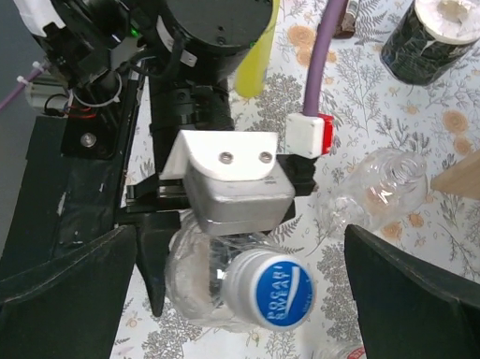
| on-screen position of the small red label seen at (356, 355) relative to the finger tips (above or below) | below |
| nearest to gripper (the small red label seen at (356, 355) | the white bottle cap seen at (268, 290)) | white bottle cap |
